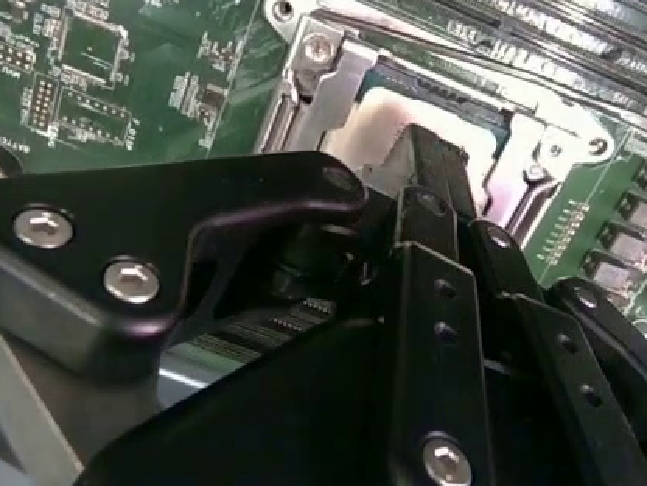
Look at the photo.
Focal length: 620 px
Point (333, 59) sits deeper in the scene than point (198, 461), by four inches.
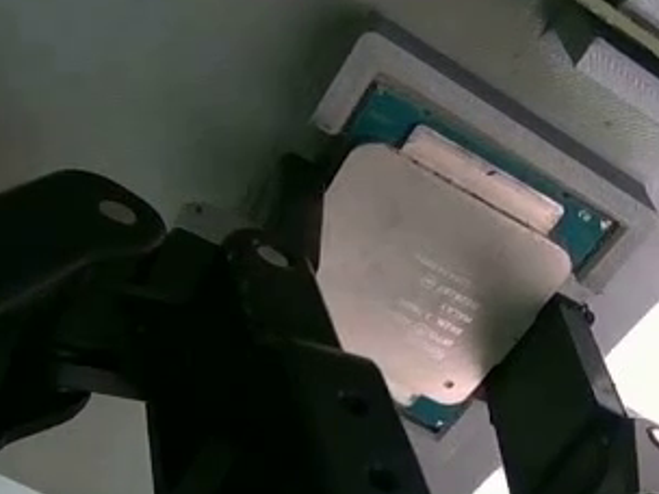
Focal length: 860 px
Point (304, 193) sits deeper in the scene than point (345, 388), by two inches.
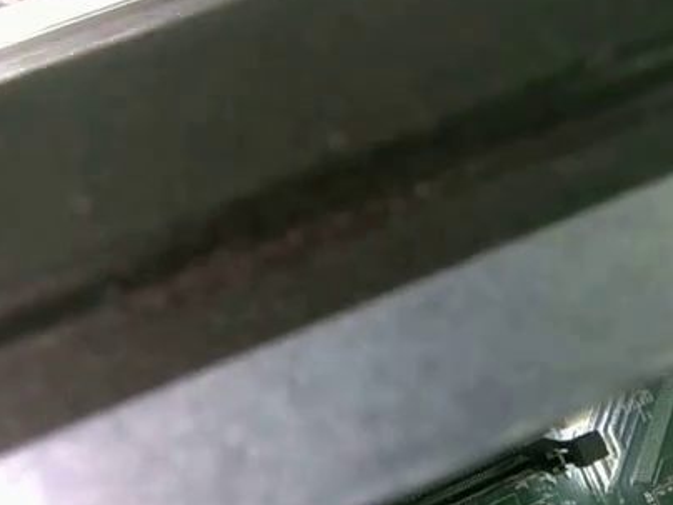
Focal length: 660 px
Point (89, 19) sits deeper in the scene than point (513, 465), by two inches.
